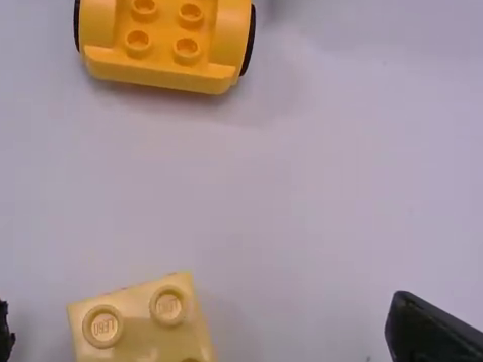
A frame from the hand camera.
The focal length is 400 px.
[request] From the wrist camera, does the pale brick show up left or right of the gripper?
[reply] Left.
